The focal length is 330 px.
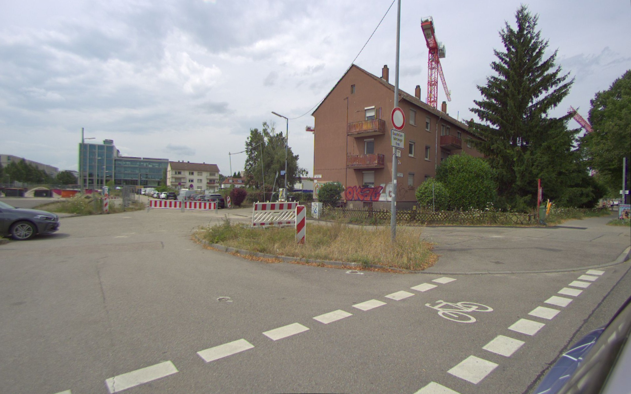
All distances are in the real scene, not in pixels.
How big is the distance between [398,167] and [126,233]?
2051cm

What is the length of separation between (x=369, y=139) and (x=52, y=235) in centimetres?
2315

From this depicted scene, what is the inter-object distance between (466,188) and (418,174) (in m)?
4.51

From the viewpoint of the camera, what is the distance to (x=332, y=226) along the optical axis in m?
8.86

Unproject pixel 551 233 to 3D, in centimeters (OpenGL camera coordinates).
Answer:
(894, -145, -1212)

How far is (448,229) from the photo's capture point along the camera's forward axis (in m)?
13.7

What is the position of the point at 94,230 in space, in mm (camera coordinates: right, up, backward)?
(-8843, -1466, -13277)

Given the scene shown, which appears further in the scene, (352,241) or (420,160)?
(420,160)

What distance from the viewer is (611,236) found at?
463 inches

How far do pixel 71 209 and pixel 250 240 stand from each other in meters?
21.5

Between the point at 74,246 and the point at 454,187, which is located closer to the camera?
the point at 74,246

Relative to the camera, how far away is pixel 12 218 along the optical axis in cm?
1068

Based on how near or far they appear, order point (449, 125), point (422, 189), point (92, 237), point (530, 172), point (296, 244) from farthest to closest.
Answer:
point (449, 125) → point (530, 172) → point (422, 189) → point (92, 237) → point (296, 244)

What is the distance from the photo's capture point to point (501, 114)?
29.2 metres

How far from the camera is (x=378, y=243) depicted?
7973 millimetres

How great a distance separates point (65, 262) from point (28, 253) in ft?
6.58

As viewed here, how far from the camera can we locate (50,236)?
1158cm

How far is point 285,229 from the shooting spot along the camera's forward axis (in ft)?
32.3

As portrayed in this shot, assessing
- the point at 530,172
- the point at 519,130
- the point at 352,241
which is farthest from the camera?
the point at 519,130

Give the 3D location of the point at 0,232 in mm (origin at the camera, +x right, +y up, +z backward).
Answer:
(-10046, -1229, -10557)

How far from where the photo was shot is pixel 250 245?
27.3ft

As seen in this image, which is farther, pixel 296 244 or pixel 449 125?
pixel 449 125

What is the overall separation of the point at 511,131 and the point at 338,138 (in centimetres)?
1527
